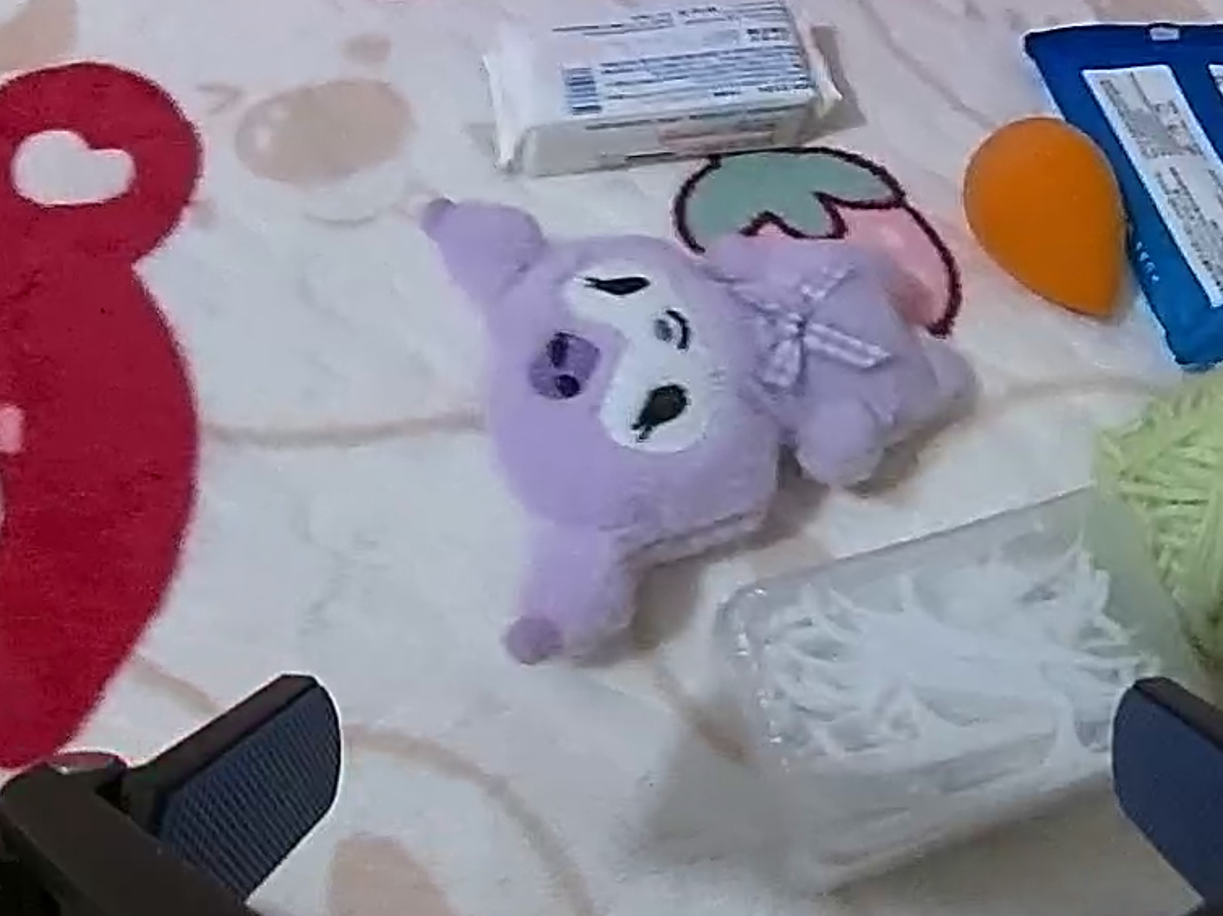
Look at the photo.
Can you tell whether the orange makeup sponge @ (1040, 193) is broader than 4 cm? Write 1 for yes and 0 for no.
1
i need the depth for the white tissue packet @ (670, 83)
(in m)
Its depth is about 0.304 m.
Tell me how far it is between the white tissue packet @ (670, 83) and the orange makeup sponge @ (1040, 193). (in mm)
Around 98 mm, point to point.
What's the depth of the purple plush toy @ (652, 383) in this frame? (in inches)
Looks like 9.5 in.
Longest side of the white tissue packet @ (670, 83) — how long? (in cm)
Approximately 8.7 cm.
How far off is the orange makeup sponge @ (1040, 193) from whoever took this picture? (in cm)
It's about 28.9 cm away.
